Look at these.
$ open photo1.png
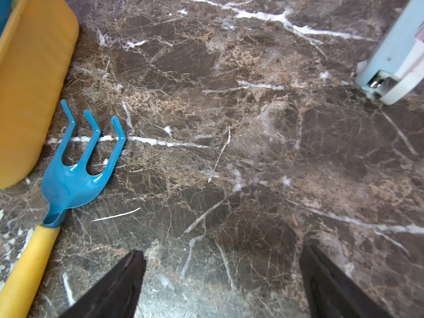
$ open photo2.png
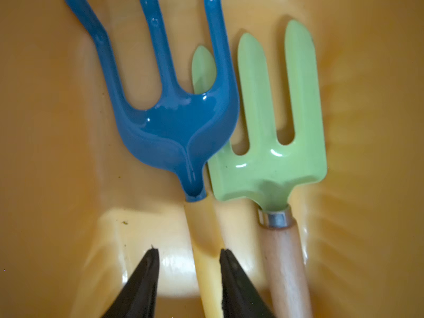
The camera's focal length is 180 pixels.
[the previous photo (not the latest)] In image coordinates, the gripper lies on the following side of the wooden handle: right.
